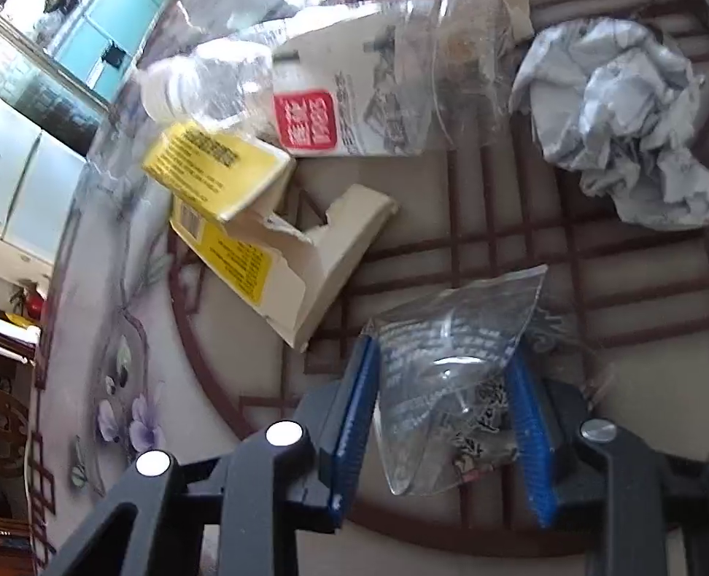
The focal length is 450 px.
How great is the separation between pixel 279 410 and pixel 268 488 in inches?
4.77

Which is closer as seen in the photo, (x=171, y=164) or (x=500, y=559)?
(x=500, y=559)

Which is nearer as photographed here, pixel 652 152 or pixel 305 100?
pixel 652 152

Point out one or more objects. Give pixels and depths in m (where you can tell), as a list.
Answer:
- flattened clear bottle (329,91)
- crumpled clear plastic wrapper (453,383)
- torn yellow box (248,225): 0.171 m

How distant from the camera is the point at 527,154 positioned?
0.526 ft

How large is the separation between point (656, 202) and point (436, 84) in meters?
0.082

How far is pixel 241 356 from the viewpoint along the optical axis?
0.686ft

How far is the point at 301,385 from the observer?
185 mm

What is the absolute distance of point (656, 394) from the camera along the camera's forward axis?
11.3 centimetres

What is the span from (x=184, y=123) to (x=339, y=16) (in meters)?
0.103

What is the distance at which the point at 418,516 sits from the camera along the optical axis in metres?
0.143

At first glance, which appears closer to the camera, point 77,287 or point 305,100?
point 305,100

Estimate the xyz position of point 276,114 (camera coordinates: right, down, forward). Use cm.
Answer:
(-3.2, -6.5, 16.2)

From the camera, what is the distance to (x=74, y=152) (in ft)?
5.271

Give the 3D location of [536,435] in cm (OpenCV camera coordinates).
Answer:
(3.3, 2.9, 7.7)

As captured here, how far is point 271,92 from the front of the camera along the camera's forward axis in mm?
159

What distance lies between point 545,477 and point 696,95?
0.119 metres

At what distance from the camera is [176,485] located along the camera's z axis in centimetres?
7.4
